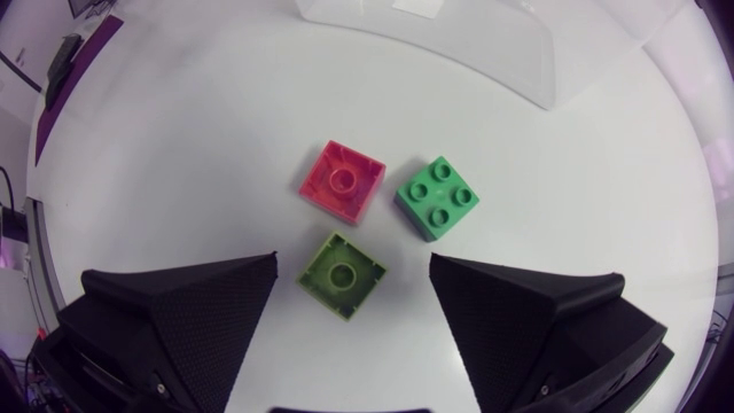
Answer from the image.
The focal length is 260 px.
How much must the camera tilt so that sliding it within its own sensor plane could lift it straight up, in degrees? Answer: 78
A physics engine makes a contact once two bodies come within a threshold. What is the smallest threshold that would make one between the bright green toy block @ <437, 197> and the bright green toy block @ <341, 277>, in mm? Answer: 24
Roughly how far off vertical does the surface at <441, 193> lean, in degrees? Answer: 88
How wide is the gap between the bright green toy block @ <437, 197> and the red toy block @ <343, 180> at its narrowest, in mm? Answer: 10
